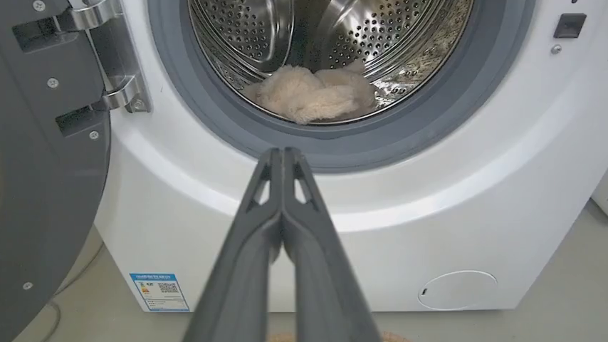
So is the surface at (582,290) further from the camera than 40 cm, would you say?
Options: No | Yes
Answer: Yes
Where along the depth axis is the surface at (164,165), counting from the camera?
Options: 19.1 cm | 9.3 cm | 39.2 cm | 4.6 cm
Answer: 39.2 cm
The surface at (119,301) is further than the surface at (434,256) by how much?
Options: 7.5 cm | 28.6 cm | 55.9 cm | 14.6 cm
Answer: 14.6 cm
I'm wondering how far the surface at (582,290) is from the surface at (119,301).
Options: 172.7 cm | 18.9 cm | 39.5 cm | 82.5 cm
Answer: 82.5 cm
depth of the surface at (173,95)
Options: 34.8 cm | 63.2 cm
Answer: 34.8 cm
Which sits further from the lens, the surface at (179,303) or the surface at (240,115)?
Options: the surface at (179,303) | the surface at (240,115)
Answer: the surface at (179,303)
